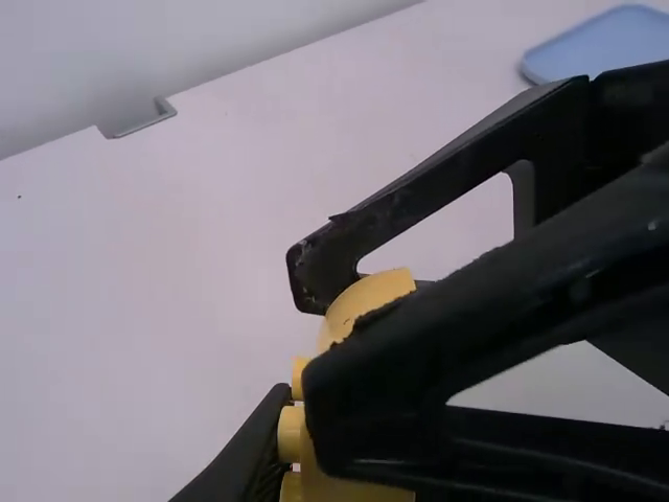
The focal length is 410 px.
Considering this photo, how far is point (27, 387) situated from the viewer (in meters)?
0.227

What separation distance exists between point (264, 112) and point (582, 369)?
331 millimetres

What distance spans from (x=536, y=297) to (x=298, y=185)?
0.301m

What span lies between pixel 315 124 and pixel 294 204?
102 millimetres

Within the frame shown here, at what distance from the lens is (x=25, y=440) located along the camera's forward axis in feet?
0.694

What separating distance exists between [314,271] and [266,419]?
3.1 cm

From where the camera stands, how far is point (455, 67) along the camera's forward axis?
449 millimetres

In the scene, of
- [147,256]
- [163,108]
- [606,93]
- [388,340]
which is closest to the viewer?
[388,340]

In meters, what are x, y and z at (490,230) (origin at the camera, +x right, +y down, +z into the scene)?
(0.113, -0.019, 0.312)

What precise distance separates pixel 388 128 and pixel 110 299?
26.9cm

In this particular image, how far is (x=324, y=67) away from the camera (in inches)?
17.19

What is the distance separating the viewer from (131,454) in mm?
210

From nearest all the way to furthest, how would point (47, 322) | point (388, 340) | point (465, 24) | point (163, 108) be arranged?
point (388, 340) < point (47, 322) < point (163, 108) < point (465, 24)

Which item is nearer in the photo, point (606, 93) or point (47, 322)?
point (606, 93)

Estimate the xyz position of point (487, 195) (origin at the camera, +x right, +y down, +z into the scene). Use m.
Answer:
(0.118, -0.049, 0.335)

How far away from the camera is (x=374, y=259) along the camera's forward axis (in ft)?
0.954

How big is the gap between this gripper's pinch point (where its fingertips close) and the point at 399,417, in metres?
0.051

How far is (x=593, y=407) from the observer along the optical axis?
237 mm

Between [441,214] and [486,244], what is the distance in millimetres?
41

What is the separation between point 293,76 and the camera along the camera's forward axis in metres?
0.423

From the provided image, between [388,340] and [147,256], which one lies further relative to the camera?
[147,256]

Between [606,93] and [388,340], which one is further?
[606,93]

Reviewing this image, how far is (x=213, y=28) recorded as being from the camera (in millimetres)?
404

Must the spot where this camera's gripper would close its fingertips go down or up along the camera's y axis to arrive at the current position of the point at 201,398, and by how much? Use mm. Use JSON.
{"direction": "down", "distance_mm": 47}

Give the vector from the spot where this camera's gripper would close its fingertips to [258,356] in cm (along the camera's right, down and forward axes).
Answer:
(-5.1, 2.6, 15.0)

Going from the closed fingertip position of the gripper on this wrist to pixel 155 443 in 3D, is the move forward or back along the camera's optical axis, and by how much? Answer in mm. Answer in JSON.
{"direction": "forward", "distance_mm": 119}

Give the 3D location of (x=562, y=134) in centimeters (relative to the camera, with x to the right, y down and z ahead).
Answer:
(5.0, -2.8, 9.2)
